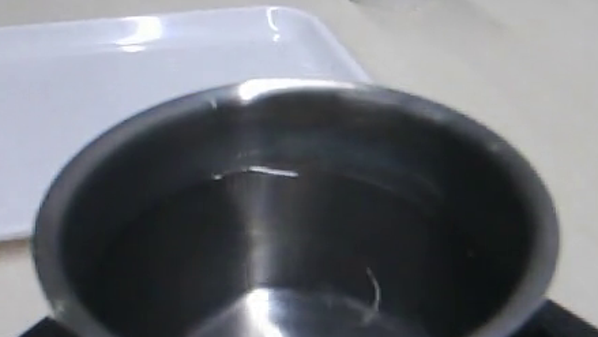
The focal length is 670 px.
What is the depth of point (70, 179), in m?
0.11
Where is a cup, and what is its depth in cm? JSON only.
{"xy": [290, 270], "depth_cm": 14.6}
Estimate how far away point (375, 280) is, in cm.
14.3
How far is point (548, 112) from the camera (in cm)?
37.1
